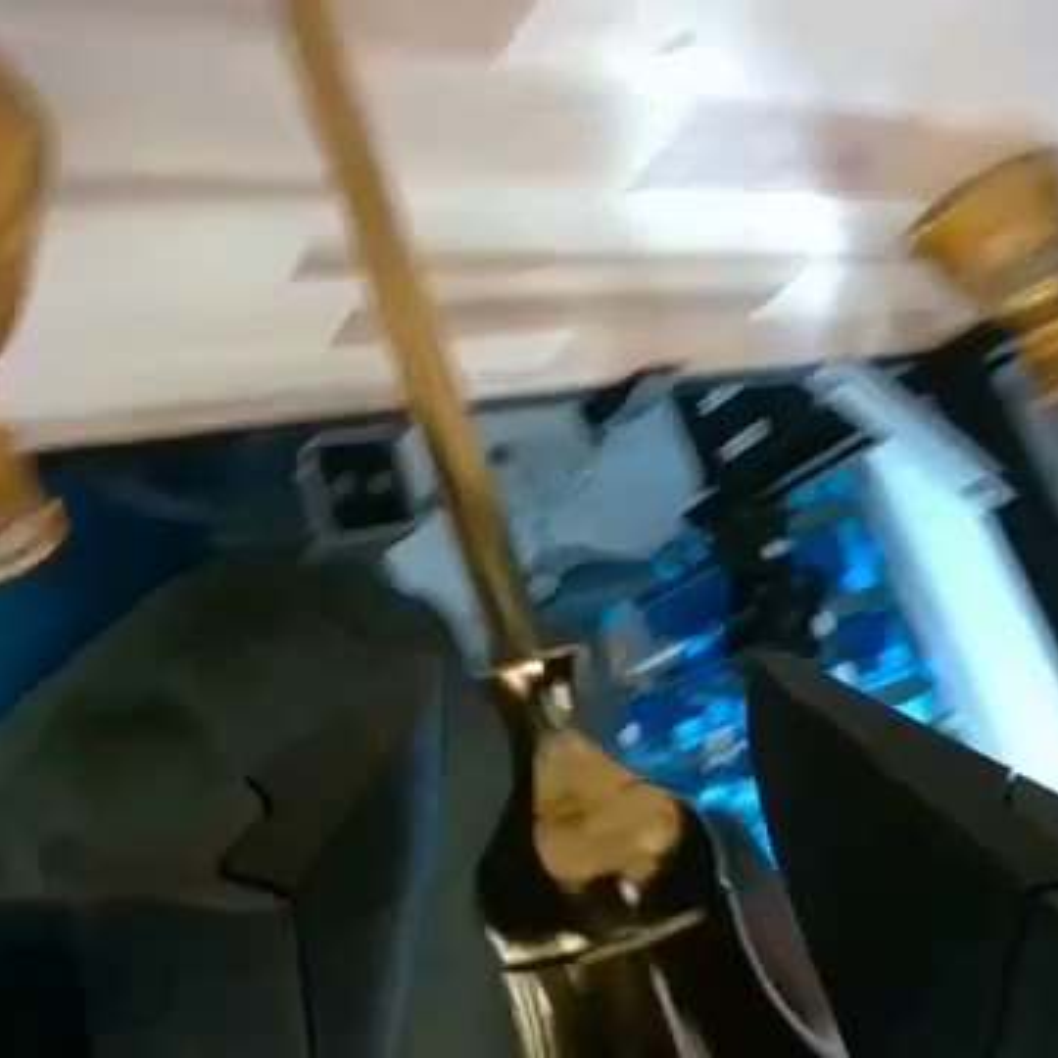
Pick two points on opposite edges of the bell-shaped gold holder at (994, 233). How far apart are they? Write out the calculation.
Actual span ≈ 10.1 cm
Edges: (979, 178), (1041, 405)
Span in pixels = √((1041 − 979)² + (405 − 178)²) = 235 px
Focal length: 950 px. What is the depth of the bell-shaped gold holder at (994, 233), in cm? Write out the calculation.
Distance from the camera = focal length × actual span ÷ span in pixels = 950 × 10.1 ÷ 235 = 40.8 cm
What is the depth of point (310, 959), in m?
0.060
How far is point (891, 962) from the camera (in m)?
0.074
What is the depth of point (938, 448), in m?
0.596
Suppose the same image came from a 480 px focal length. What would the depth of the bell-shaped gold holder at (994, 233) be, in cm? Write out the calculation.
Distance from the camera = focal length × actual span ÷ span in pixels = 480 × 10.1 ÷ 235 = 20.6 cm
